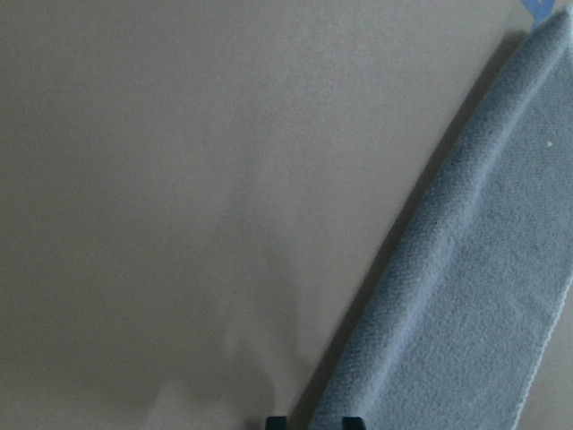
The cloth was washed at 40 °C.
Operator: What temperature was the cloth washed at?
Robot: 40 °C.
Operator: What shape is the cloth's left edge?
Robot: It is a long, rounded fold running diagonally.
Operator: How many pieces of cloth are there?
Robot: There is one piece of cloth.
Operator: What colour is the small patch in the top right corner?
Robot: Blue.
Operator: Estimate how far from the lens the point at (x=481, y=292) is. [mm] Reply in plain English.
Robot: The point at (x=481, y=292) is at a depth of 208 millimetres.
